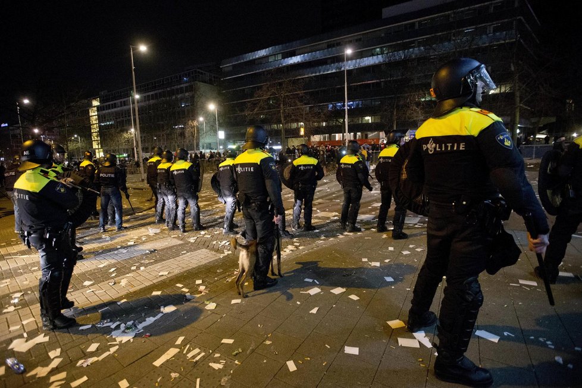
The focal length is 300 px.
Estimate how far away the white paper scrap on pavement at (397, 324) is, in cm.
336.3
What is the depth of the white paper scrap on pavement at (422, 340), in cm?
309.6
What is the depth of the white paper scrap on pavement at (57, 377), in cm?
281.8
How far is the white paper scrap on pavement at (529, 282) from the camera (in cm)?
417.6
